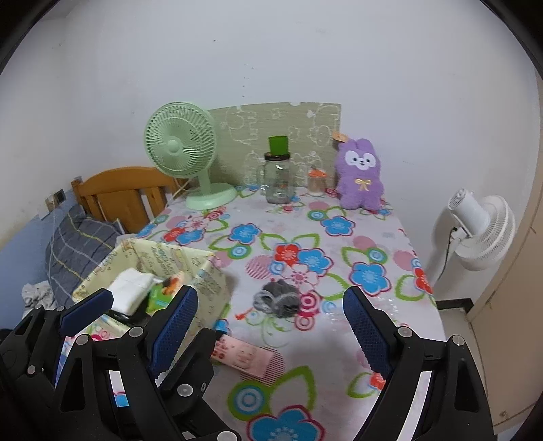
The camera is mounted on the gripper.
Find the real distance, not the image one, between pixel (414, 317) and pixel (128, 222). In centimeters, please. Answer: 121.0 centimeters
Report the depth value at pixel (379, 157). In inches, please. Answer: 22.9 inches
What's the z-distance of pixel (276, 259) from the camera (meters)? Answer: 0.401 meters
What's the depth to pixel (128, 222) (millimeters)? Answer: 932 millimeters
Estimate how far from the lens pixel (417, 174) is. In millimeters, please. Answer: 572 millimeters
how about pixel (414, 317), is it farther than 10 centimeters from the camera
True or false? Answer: True
